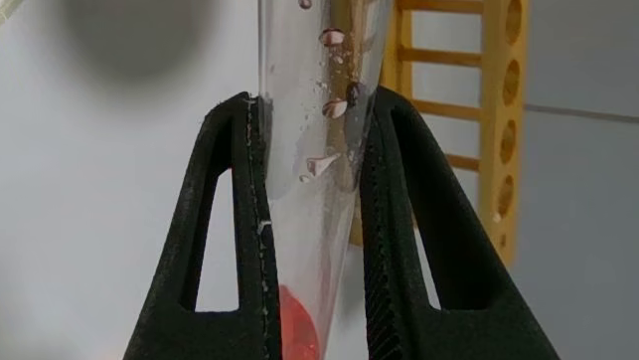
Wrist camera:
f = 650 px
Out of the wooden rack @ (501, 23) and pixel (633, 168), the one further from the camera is pixel (633, 168).
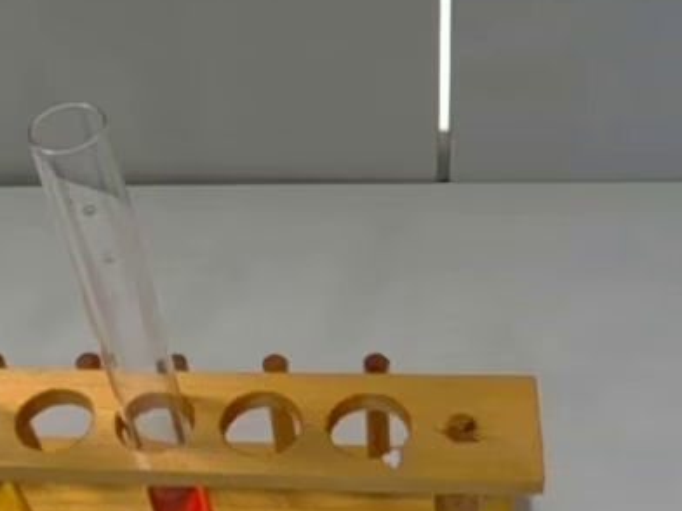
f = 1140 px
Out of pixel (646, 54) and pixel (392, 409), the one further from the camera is pixel (646, 54).
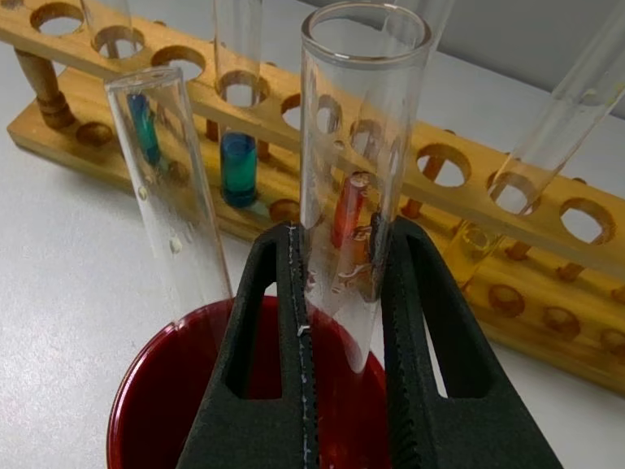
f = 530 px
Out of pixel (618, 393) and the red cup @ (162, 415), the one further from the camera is pixel (618, 393).
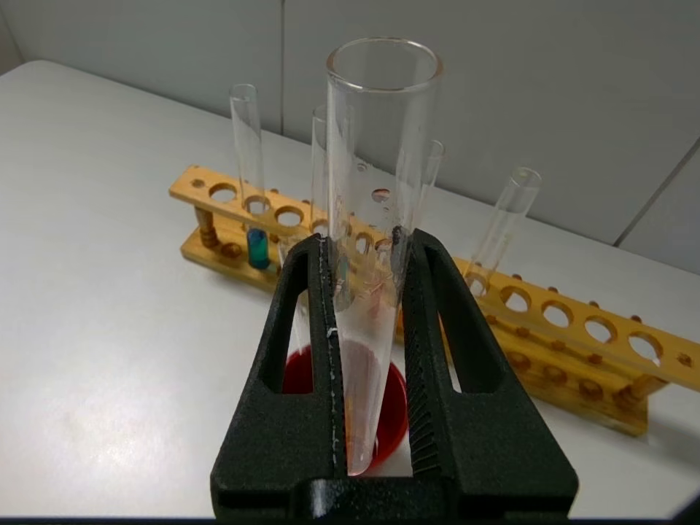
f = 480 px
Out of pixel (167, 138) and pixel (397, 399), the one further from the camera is pixel (167, 138).
